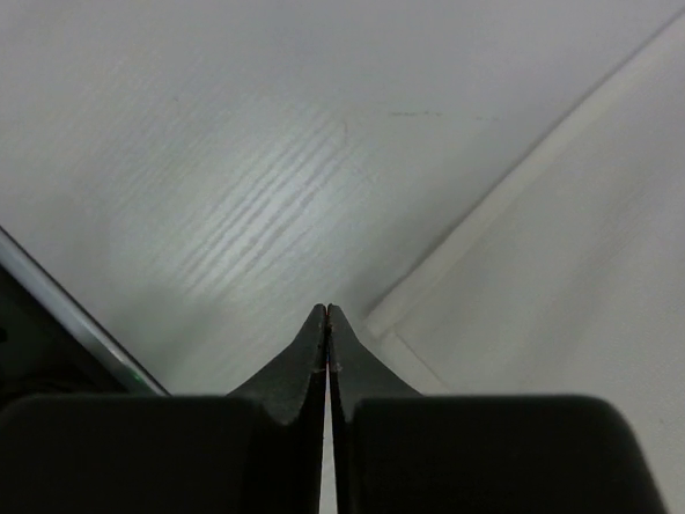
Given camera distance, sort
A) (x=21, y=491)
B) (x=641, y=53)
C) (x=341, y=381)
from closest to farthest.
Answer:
(x=21, y=491)
(x=341, y=381)
(x=641, y=53)

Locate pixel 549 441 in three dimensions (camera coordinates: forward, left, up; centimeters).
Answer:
(3.3, -1.5, -1.3)

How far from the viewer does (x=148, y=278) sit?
0.190 m

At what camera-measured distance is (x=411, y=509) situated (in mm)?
30

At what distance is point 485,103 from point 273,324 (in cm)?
12.4

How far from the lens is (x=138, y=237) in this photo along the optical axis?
0.189 m

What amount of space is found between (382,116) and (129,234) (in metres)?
0.117

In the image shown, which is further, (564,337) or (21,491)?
(564,337)

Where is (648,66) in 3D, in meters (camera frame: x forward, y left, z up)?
(0.177, -0.119, 0.074)

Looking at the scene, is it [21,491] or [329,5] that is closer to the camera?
[21,491]

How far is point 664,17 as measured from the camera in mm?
175

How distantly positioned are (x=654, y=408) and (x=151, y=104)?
0.243 m

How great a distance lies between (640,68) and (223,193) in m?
0.172

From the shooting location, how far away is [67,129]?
0.185 meters

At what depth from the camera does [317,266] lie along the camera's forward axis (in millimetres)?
188

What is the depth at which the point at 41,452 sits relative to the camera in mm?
32

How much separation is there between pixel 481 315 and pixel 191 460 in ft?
0.559

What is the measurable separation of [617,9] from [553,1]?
2.4cm

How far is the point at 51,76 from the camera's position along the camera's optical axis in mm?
183

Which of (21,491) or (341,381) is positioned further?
(341,381)

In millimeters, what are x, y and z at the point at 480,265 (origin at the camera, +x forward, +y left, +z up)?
(186, -56, -3)

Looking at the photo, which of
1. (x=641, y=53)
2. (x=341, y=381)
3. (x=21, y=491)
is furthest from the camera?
(x=641, y=53)

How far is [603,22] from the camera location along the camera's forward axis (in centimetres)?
17.6
